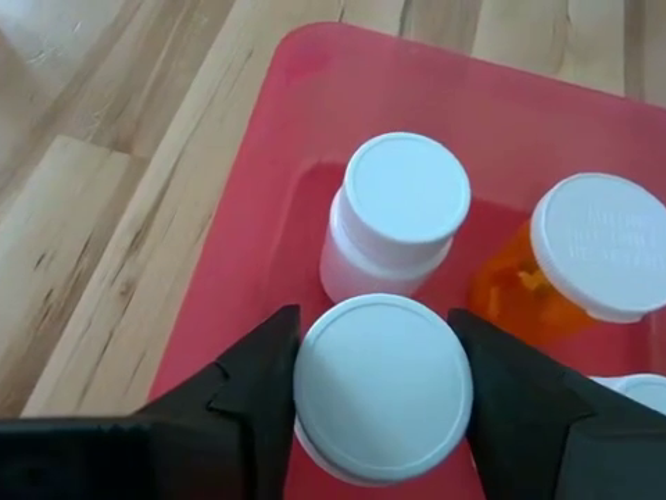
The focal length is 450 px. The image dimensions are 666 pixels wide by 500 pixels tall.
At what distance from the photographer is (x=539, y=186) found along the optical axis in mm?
198

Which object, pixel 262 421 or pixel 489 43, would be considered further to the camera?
pixel 489 43

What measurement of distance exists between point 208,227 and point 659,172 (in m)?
0.186

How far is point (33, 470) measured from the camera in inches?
1.41

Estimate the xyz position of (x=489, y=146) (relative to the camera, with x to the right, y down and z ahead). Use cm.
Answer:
(6.5, -4.3, 18.4)

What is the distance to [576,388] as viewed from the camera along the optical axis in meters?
0.067

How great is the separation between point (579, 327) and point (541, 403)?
0.082 metres

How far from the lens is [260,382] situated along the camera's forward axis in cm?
6.8

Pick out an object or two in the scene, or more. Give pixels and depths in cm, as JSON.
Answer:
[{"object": "white-capped bottle", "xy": [382, 386], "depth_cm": 8.6}]

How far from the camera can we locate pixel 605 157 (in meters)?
0.174

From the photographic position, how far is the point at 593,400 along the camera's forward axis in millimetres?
63

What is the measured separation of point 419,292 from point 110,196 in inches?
5.49

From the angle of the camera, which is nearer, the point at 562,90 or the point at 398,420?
the point at 398,420

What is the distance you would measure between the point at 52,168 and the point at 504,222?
0.205m

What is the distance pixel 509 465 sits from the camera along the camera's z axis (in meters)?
0.076

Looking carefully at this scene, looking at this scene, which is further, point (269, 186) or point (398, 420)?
point (269, 186)

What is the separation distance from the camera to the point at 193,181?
0.203 metres

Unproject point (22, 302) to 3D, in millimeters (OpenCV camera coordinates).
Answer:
(-120, 20, 174)
